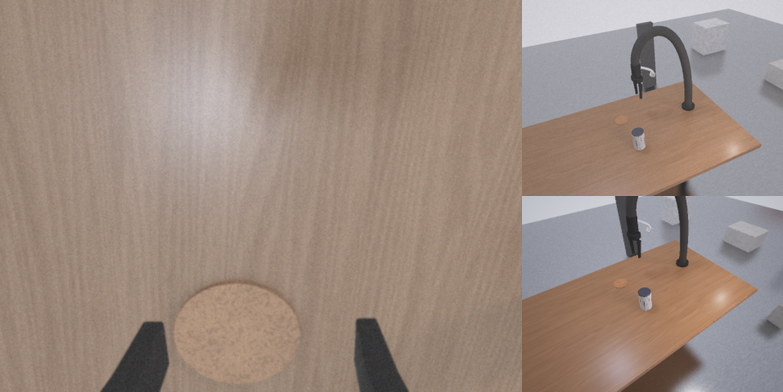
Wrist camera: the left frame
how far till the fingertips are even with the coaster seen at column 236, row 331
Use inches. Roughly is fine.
6 in
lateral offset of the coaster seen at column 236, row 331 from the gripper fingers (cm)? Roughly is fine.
3 cm to the left
